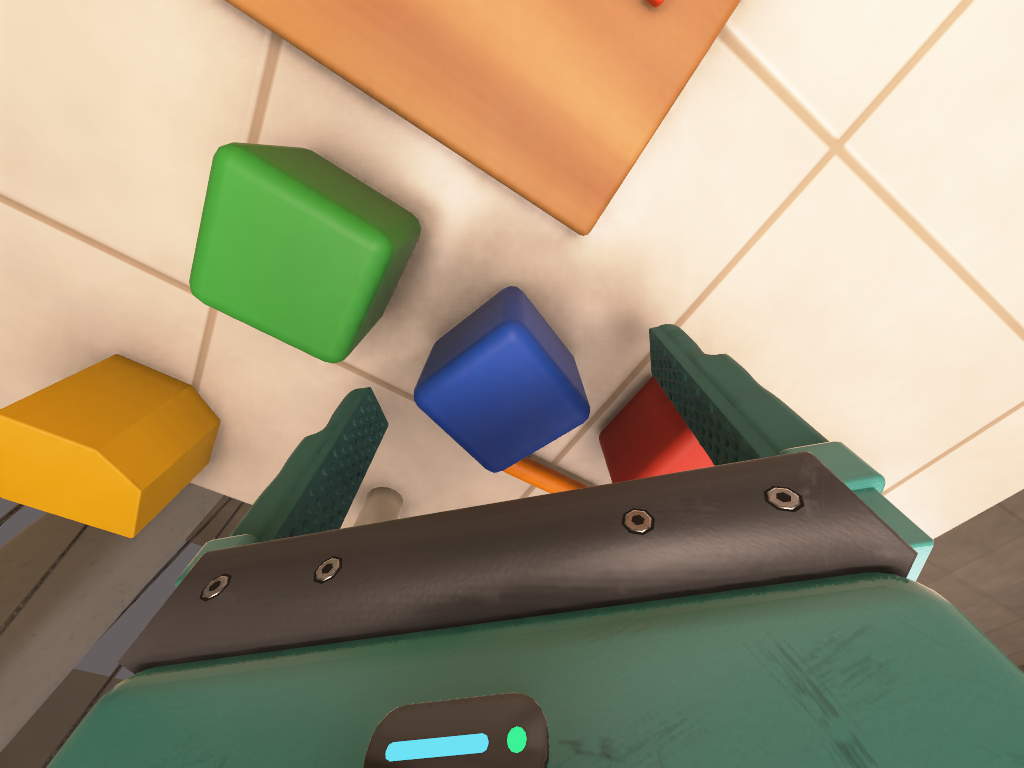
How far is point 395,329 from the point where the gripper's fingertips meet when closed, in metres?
0.060

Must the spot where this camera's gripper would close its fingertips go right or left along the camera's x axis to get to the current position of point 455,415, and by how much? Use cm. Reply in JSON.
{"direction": "left", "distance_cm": 1.9}

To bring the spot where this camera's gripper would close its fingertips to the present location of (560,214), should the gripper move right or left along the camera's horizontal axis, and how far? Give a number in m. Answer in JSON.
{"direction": "right", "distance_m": 0.019}

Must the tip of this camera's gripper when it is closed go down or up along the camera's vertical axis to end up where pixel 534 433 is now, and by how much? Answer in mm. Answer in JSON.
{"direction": "down", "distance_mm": 20}

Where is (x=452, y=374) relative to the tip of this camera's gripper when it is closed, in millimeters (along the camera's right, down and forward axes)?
(-19, -1, -25)

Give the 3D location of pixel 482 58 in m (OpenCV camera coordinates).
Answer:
(-0.009, -0.099, 0.115)

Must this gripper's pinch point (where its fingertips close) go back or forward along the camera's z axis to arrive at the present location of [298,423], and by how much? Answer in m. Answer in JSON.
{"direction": "forward", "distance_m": 0.046}

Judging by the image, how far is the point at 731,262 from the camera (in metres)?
0.158

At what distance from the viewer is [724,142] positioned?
0.136 metres

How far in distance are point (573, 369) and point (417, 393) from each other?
2.44 inches

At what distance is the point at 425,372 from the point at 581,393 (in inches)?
2.29

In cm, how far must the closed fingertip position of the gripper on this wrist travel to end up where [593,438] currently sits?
7.5

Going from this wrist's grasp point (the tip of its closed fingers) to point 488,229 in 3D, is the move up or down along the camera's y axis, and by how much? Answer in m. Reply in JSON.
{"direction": "up", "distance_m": 0.060}

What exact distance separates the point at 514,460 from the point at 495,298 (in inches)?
2.57

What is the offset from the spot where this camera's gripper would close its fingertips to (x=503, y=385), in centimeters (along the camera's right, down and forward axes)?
(-0.2, 0.2, -2.3)

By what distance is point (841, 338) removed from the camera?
17.5cm

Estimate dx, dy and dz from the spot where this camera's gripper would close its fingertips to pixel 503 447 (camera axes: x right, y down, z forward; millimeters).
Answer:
(-2, 26, -10)

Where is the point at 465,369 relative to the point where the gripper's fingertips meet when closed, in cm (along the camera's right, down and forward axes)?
(-1.5, -0.3, -2.6)

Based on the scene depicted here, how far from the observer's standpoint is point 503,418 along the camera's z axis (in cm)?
13.6

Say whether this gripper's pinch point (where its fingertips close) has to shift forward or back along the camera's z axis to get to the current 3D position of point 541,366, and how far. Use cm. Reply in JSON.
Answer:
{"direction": "back", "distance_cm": 2.6}
